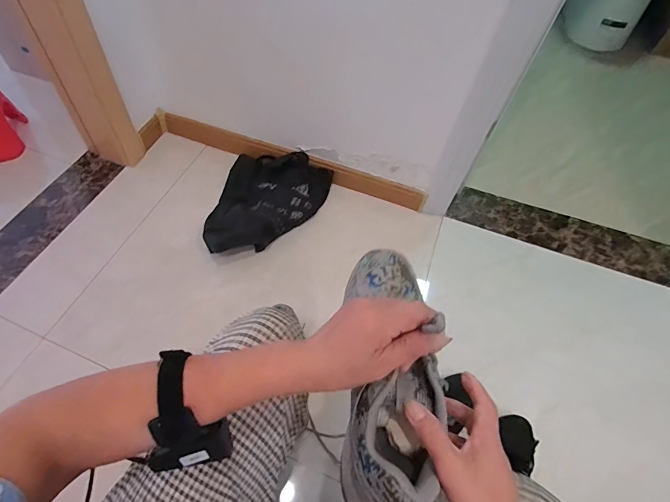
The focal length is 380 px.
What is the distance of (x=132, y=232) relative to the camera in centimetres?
103.7

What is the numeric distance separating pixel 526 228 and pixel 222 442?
110.2 centimetres

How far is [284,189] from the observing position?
1110 mm

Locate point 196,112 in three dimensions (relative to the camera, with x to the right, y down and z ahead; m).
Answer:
(-0.503, -0.499, 1.319)

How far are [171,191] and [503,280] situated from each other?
0.994 m

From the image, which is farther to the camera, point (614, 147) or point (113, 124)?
point (614, 147)

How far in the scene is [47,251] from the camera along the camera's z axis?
98.5cm

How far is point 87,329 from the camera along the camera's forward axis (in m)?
0.864

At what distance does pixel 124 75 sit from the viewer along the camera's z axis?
104.3 cm

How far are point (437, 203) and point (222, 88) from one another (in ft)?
2.617

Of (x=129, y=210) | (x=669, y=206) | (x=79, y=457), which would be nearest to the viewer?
(x=79, y=457)

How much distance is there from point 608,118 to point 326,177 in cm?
122.1

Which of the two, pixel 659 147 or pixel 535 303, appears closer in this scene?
pixel 535 303

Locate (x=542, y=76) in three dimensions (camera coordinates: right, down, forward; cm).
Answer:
(86.7, -74.1, 171.8)

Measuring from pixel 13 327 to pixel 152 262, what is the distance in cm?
36.4

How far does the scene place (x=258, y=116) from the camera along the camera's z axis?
137.7 centimetres

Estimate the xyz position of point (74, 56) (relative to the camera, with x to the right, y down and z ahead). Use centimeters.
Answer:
(-68.0, -50.8, 91.7)

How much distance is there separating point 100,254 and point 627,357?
4.352ft

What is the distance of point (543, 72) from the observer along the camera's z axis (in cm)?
173.1

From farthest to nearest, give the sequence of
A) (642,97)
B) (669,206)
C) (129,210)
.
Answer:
(642,97), (669,206), (129,210)

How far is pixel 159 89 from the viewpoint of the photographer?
1.166 m

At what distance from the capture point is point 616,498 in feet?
2.656

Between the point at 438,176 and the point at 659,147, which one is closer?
the point at 438,176
